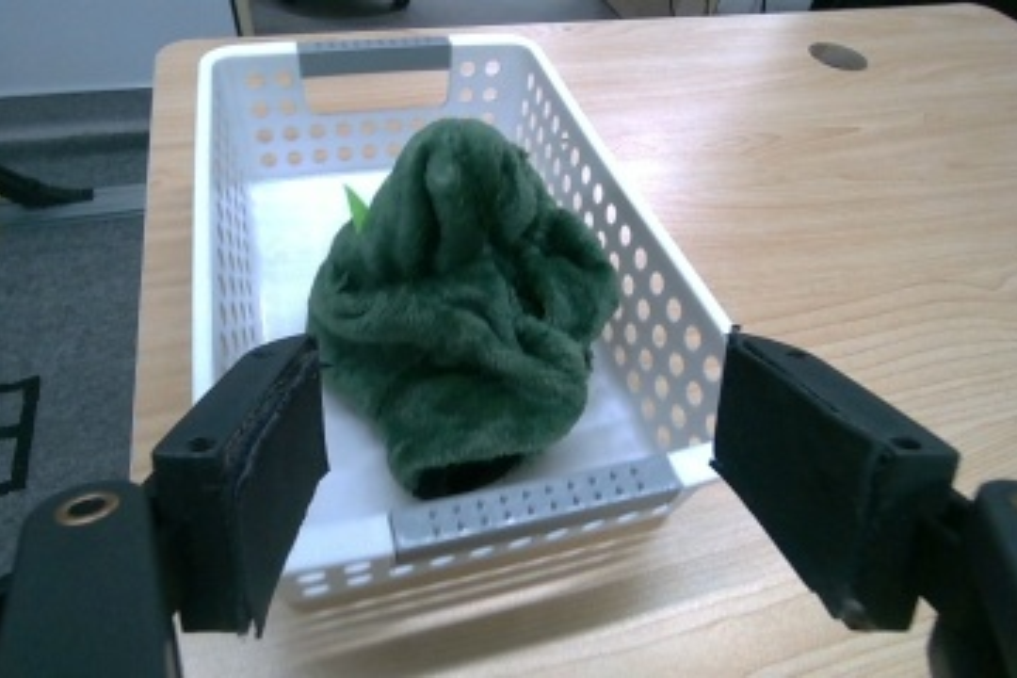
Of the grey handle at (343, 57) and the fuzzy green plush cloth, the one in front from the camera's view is the fuzzy green plush cloth.
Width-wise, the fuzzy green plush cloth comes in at 12.0 centimeters.
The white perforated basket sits 33.7 centimeters from the camera.
